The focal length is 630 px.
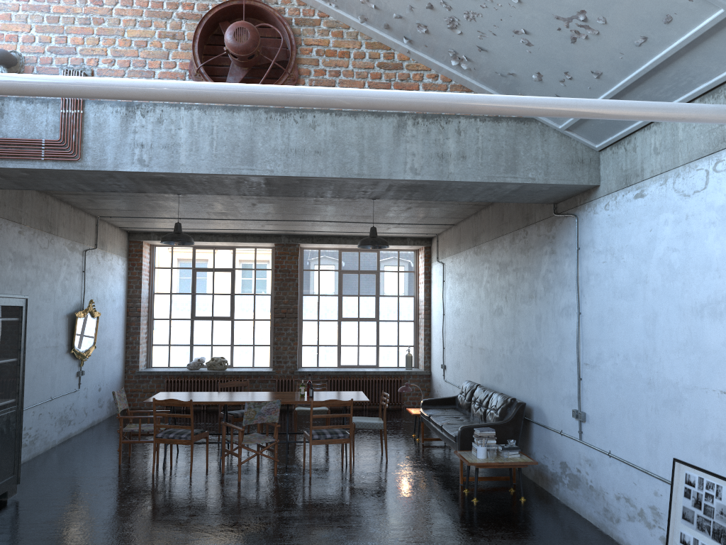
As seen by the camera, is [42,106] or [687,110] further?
[42,106]

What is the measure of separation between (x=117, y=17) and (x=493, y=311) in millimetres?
6545

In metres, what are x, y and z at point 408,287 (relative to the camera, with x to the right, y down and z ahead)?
(1.11, 0.37, 15.33)

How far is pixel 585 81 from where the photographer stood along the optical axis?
5334mm

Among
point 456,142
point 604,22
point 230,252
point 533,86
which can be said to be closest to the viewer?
point 604,22

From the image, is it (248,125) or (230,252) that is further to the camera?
(230,252)

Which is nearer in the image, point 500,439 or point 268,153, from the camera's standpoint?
point 268,153

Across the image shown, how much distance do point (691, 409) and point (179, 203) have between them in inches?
318

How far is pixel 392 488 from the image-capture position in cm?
763

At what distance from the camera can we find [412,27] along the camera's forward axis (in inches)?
228

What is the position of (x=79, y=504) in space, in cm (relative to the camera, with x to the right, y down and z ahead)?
(-310, 254, 688)

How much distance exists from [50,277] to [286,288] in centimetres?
554

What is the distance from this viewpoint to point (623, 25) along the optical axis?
14.5 ft

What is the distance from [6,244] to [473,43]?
6.42m

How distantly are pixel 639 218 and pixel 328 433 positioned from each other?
15.8ft

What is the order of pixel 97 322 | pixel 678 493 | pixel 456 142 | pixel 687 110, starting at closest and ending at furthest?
pixel 687 110 < pixel 678 493 < pixel 456 142 < pixel 97 322

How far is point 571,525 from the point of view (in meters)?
6.34

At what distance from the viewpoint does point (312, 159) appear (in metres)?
6.07

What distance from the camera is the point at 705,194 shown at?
4690mm

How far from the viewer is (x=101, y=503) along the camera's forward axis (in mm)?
6939

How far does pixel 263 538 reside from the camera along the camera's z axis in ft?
19.3

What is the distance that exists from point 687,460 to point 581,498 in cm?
206

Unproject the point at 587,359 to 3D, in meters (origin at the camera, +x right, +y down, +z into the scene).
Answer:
(2.35, 0.91, 6.57)
